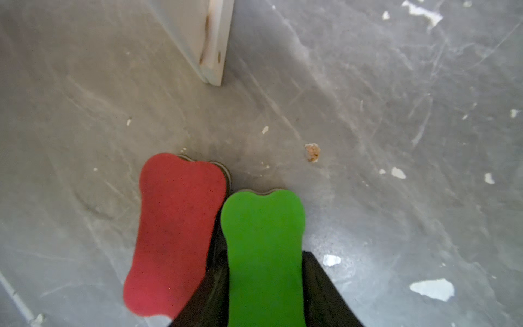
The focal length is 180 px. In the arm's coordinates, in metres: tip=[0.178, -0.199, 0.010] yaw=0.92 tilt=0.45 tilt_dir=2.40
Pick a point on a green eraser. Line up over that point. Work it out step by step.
Green eraser: pixel (263, 220)
Where the gripper would land: (262, 261)
Gap right in the image ≈ 0.000 m
Gap up in the image ≈ 0.024 m
Image right, in the arm's axes = (cos(yaw), sin(yaw)) = (cos(0.92), sin(0.92)) = (0.606, 0.796)
Image up, in the arm's axes = (-sin(yaw), cos(yaw)) = (-0.796, 0.606)
Move = gap right · image right + gap up · image up = 0.000 · (0.606, 0.796) + 0.024 · (-0.796, 0.606) = (-0.019, 0.015) m
Goal = tip + move = (0.178, -0.199) + (-0.019, 0.015) = (0.159, -0.184) m
Length of the move = √((-0.019)² + 0.015²) = 0.024 m
Lined up to begin with (within 0.02 m)? 0.024 ≥ 0.02, so no
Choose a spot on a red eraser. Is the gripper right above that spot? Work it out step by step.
Red eraser: pixel (178, 226)
Where the gripper would land: (262, 261)
Gap right in the image ≈ -0.041 m
Gap up in the image ≈ 0.021 m
Image right, in the arm's axes = (cos(yaw), sin(yaw)) = (cos(0.92), sin(0.92)) = (0.606, 0.796)
Image up, in the arm's axes = (-sin(yaw), cos(yaw)) = (-0.796, 0.606)
Move = gap right · image right + gap up · image up = -0.041 · (0.606, 0.796) + 0.021 · (-0.796, 0.606) = (-0.042, -0.020) m
Goal = tip + move = (0.178, -0.199) + (-0.042, -0.020) = (0.136, -0.219) m
Length of the move = √((-0.042)² + (-0.020)²) = 0.047 m
Lined up (within 0.02 m)? 0.047 ≥ 0.02, so no
